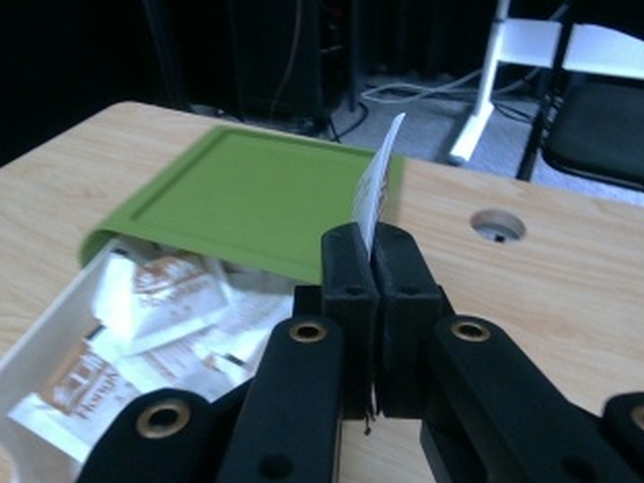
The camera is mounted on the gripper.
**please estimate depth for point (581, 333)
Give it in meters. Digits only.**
0.327

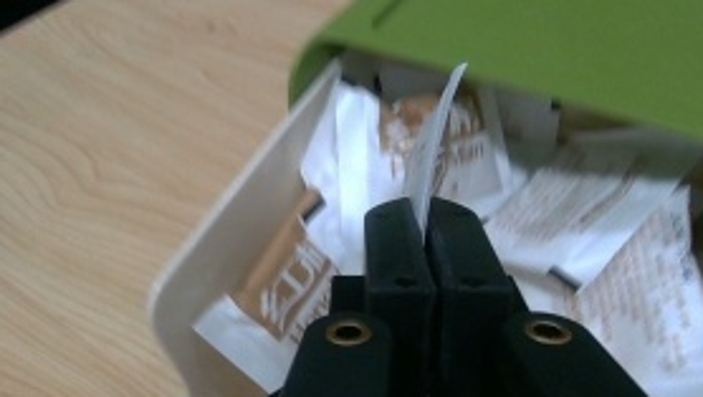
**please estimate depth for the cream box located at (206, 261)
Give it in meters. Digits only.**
0.152

